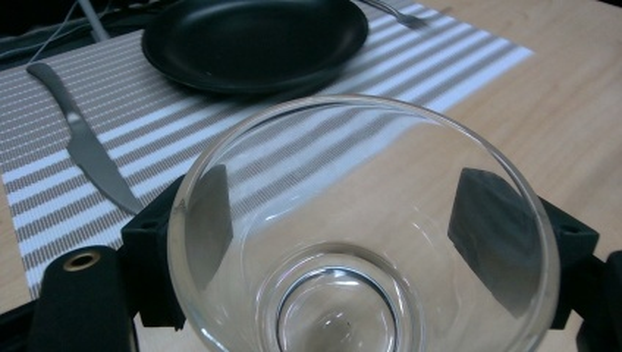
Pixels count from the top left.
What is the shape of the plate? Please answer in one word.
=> Round
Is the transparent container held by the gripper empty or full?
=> The transparent container is empty.
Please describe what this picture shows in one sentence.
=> A gripper holds a clear glass vessel over a wooden table on which a black plate, a knife and another utensil are set on a striped placemat.
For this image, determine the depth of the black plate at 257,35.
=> Looks like 32.9 cm.
